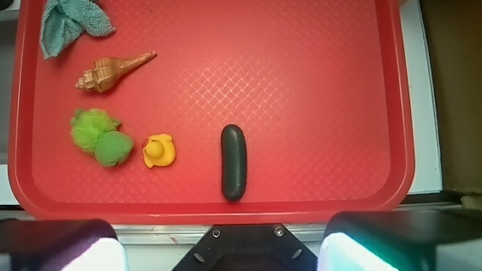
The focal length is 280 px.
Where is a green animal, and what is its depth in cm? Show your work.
Pixel: (102, 139)
Opposite edges: (87, 152), (113, 118)
Apparent size = √((113 − 87)² + (152 − 118)²) = 43 px
Physical size ≈ 4.1 cm
Depth = focal length × physical size ÷ apparent size = 280 × 4.1 ÷ 43 = 26.7 cm
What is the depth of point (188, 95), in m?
0.299
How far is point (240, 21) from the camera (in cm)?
30.5
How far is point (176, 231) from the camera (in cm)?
28.7
